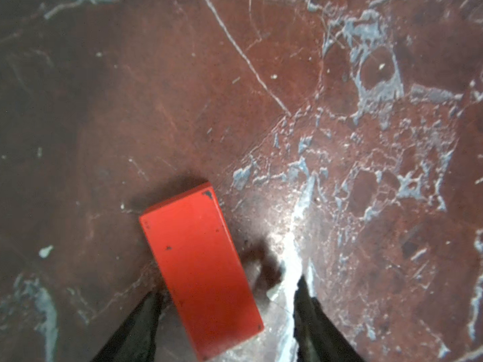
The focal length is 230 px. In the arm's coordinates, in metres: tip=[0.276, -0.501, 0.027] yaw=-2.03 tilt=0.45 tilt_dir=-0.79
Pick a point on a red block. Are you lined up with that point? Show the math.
Red block: at (201, 271)
Where the gripper would land: (225, 299)
Gap right in the image ≈ -0.010 m
Gap up in the image ≈ 0.015 m
Image right, in the arm's axes = (cos(yaw), sin(yaw)) = (cos(-2.03), sin(-2.03)) = (-0.443, -0.896)
Image up, in the arm's axes = (-sin(yaw), cos(yaw)) = (0.896, -0.443)
Move = gap right × image right + gap up × image up = -0.010 × (-0.443, -0.896) + 0.015 × (0.896, -0.443) = (0.018, 0.002) m
Goal = tip + move = (0.276, -0.501) + (0.018, 0.002) = (0.294, -0.499) m
Length of the move = √(0.018² + 0.002²) = 0.018 m
Lined up (within 0.02 m)? 0.018 < 0.02, so yes
